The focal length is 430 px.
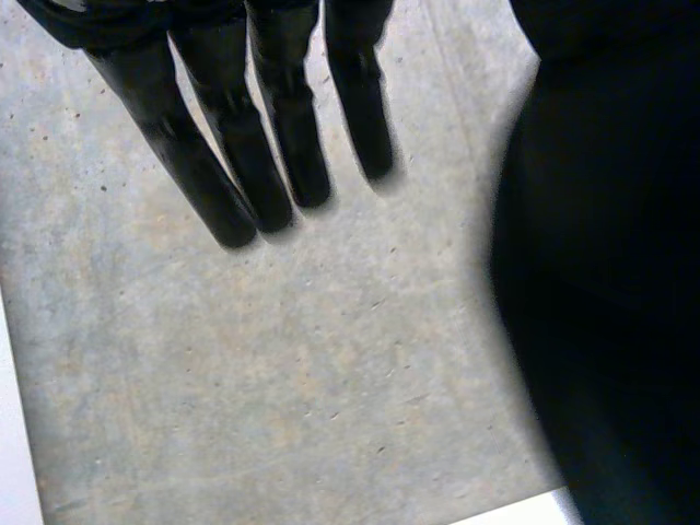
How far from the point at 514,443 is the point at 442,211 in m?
0.283

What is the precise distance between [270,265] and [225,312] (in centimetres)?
7.8

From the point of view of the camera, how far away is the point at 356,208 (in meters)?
0.518

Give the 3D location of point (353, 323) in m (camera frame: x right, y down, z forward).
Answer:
(0.003, 0.067, 0.509)

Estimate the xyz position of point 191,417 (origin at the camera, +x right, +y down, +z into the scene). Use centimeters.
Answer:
(-19.0, 18.1, 51.0)

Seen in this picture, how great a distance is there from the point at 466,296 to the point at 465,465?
19.3cm

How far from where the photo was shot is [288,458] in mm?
501

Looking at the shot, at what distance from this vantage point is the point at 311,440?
0.501 m

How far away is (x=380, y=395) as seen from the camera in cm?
50.1

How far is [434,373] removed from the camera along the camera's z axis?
50.1cm

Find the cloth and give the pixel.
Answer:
[613,273]

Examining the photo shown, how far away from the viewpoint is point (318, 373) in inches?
19.94

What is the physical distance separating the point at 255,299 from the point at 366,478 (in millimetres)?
246

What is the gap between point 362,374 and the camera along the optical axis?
50.4 cm

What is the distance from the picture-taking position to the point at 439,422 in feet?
1.626
